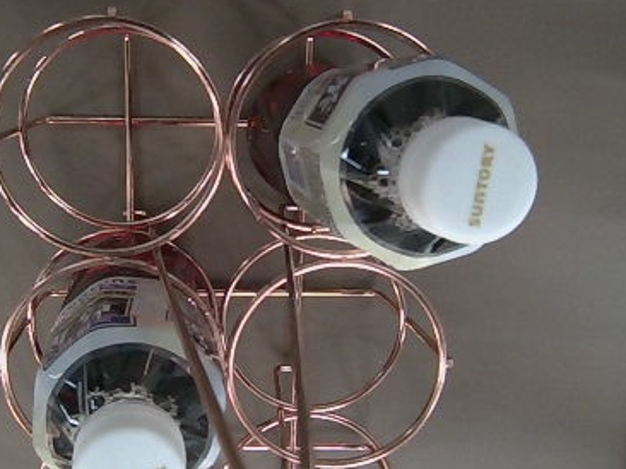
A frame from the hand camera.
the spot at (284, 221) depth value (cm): 39
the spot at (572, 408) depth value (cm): 45
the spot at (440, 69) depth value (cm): 23
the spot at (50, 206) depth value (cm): 39
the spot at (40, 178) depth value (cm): 39
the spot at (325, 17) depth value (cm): 39
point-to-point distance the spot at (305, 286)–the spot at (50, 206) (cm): 14
